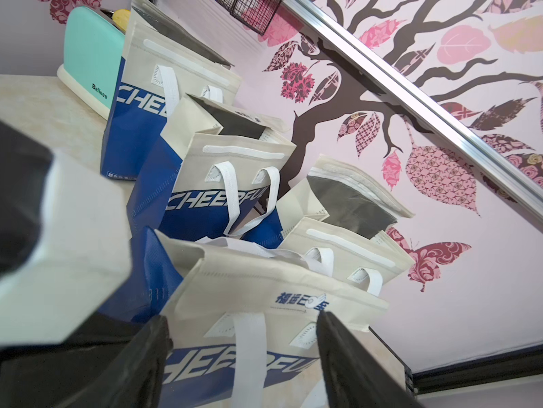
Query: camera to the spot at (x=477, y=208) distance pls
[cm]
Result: About 51.1 cm from the camera.
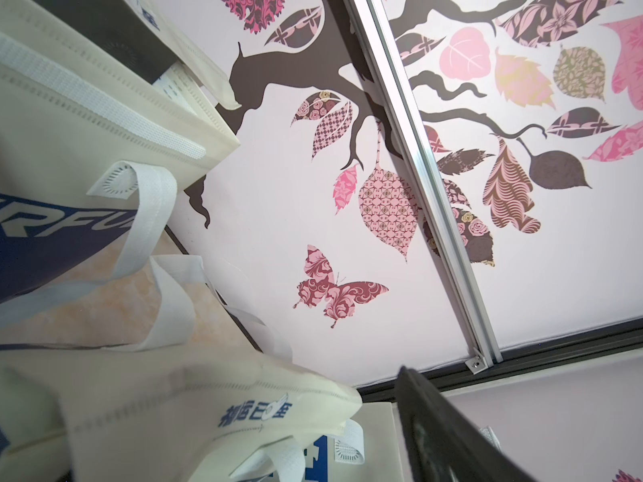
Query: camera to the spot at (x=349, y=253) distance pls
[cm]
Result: About 51.2 cm from the camera.
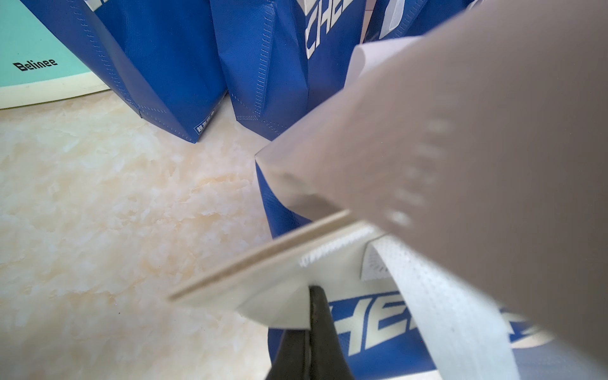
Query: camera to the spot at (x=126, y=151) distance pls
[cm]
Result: About 30.3 cm from the camera.
